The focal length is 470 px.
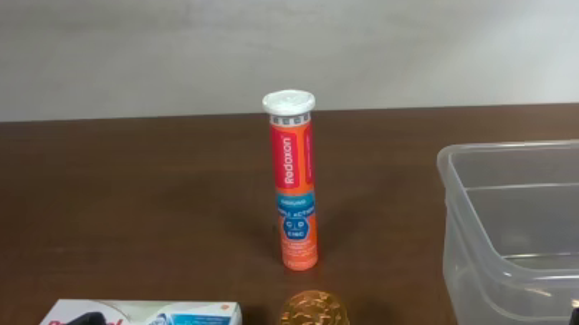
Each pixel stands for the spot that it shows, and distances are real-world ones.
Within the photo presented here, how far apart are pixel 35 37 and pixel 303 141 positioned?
1.502 feet

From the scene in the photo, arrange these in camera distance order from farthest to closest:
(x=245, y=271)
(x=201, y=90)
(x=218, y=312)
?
1. (x=201, y=90)
2. (x=245, y=271)
3. (x=218, y=312)

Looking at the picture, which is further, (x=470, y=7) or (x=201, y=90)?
(x=201, y=90)

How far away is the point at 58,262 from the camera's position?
1.274 ft

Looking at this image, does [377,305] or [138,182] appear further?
[138,182]

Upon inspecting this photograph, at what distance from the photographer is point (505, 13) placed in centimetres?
55.2

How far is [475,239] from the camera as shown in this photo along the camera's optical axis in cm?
22.9

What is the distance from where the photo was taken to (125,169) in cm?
51.9

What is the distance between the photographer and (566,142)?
11.71 inches

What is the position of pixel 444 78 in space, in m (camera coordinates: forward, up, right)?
(0.596, 0.111, 0.205)

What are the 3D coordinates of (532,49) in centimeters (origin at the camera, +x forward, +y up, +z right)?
(57.0, 14.7, 31.3)

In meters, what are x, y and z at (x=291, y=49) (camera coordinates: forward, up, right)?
(0.591, 0.142, 0.004)

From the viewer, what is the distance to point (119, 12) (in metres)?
0.583

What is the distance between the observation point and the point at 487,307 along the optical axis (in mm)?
223

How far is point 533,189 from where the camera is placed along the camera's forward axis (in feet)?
1.026

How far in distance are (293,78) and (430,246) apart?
12.58 inches

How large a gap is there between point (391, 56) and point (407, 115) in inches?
3.07

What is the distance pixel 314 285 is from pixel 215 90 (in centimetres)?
35.5

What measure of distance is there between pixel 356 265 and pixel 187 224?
158 mm

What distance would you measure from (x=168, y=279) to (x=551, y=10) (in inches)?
20.99

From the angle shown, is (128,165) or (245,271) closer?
(245,271)

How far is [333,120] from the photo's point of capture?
0.596 meters

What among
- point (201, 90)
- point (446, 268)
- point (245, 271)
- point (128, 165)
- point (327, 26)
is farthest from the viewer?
point (201, 90)
